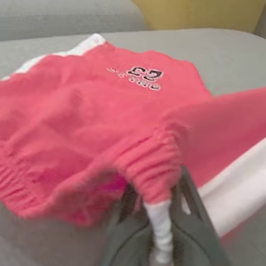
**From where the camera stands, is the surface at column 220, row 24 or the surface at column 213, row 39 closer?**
The surface at column 213, row 39.

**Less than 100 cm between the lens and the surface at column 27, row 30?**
Yep.

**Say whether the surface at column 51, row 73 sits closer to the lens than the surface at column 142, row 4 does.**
Yep.

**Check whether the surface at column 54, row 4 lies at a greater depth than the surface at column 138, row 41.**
Yep.

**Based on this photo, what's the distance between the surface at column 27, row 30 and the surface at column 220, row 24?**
About 45.5 cm.

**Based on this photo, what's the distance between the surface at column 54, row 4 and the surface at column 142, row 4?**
About 26.3 cm.

